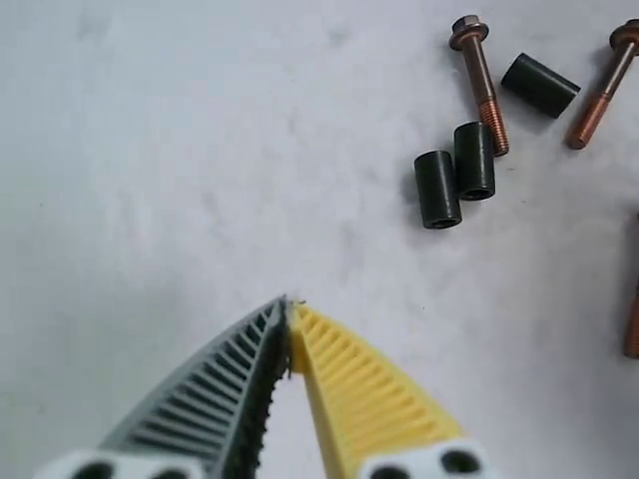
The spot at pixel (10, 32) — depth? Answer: 26.5 centimeters
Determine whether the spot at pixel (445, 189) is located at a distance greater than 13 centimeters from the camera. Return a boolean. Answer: true
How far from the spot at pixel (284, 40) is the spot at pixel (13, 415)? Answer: 23.1 centimeters
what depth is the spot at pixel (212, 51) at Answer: 25.3 centimeters
